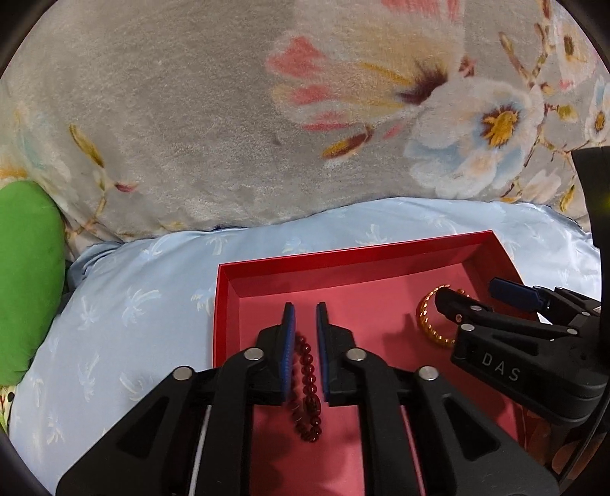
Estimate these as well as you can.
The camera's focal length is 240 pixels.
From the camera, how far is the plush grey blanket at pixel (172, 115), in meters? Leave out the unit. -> 0.162
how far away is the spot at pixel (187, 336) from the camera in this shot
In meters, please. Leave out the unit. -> 0.175
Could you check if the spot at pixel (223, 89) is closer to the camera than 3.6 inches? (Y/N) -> N
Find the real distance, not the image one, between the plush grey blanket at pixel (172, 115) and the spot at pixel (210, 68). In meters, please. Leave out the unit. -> 0.057
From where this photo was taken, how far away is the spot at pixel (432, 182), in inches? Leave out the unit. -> 10.4
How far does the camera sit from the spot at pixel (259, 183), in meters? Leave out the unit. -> 0.249
